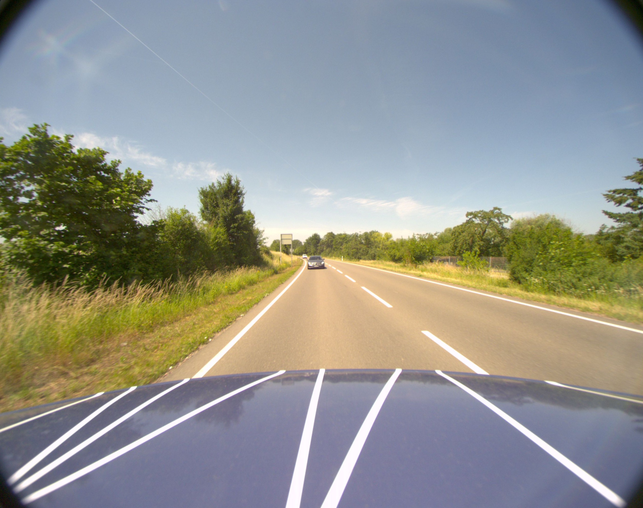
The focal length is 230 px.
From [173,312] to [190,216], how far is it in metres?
7.92

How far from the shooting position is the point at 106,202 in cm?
671

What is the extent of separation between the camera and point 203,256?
13.6m

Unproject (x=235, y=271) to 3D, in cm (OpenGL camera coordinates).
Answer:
(-634, -109, -1634)

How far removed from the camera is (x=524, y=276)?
30.5ft

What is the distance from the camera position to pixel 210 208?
17030mm

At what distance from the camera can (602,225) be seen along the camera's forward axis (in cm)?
3159

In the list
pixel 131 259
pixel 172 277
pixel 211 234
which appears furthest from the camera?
pixel 211 234

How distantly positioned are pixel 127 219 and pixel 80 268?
246 cm

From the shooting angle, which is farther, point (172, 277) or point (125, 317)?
point (172, 277)

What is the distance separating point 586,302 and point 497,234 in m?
22.1

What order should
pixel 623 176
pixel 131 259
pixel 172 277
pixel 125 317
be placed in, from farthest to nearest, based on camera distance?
pixel 623 176 > pixel 172 277 > pixel 131 259 > pixel 125 317

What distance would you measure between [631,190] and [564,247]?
31192mm

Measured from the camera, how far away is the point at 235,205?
18055mm

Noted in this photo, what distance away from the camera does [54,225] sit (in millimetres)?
5643

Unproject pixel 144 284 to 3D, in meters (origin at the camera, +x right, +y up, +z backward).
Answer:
(-5.92, -0.94, -7.52)

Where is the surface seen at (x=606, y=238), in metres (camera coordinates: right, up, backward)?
(39.41, 2.51, -31.40)

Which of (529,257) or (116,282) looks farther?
(529,257)

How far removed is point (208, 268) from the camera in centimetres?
1377

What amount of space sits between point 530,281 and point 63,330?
1405 cm

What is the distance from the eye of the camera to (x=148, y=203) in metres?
8.15

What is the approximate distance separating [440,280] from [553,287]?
14.7 ft

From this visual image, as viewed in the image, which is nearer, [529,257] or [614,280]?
[614,280]
